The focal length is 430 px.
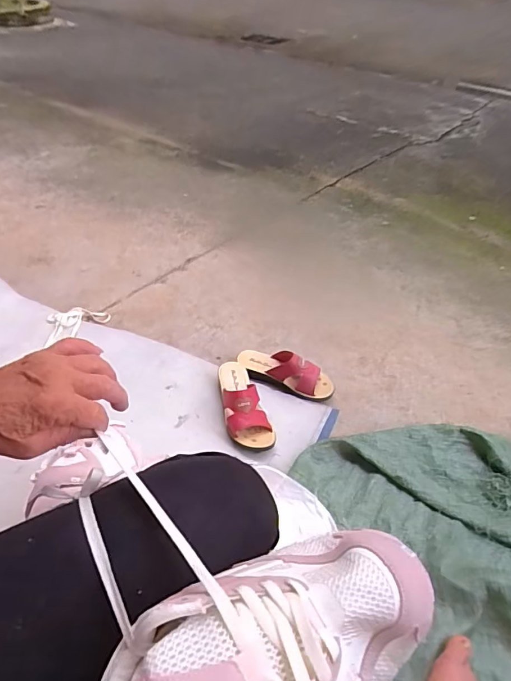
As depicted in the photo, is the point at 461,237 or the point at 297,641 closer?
the point at 297,641

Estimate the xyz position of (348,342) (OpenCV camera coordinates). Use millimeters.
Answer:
(241, 5, 1125)

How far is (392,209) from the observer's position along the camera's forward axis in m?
1.768

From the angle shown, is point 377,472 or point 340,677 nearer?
point 340,677

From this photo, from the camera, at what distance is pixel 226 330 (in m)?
1.143

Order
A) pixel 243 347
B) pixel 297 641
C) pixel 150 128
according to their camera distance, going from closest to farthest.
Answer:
pixel 297 641
pixel 243 347
pixel 150 128

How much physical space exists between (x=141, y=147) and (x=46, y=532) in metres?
2.178

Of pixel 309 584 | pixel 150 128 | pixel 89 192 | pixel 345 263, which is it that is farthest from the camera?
pixel 150 128

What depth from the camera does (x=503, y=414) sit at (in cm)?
97.7

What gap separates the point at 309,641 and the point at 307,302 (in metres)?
1.068

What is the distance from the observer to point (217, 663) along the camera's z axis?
0.752 ft

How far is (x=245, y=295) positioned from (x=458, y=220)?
38.43 inches

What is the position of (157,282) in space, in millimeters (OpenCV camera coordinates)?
(-290, -172, 1283)

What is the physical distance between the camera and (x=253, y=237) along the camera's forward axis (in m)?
1.571

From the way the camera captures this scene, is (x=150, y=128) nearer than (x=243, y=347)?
No

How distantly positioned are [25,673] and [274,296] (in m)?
1.096

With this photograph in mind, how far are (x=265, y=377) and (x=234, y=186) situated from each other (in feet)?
3.710

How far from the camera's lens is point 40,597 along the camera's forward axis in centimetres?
28.1

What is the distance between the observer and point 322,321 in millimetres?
1192

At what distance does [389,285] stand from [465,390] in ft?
1.448

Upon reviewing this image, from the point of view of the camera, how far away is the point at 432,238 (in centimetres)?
160.5

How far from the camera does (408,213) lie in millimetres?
1744

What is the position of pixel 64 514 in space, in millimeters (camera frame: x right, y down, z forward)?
(-148, 135, 337)
